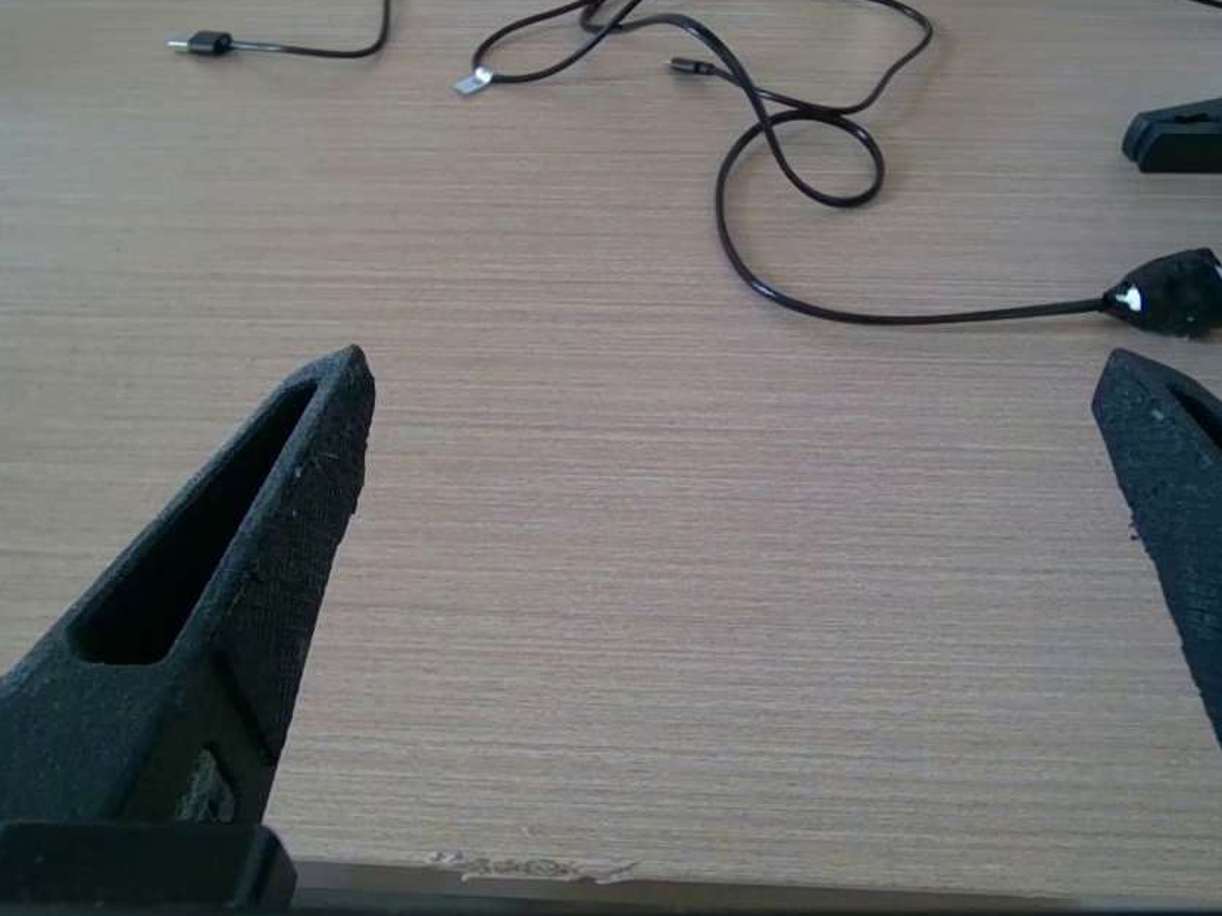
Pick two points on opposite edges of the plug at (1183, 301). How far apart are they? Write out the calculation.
True size ~ 3.1 cm
Opposite edges: (1168, 257), (1195, 336)
Size in pixels = sqrt((1195 - 1168)**2 + (336 - 257)**2) = 83 px
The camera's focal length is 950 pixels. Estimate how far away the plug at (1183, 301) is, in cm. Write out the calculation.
Depth = focal length * true size / size in pixels = 950 * 3.1 / 83 = 35.5 cm
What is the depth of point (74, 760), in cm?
6.6
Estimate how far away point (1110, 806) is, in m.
0.253
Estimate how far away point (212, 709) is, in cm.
7.7
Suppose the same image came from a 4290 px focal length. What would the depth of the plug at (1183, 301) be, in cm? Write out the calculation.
Depth = focal length * true size / size in pixels = 4290 * 3.1 / 83 = 160.2 cm
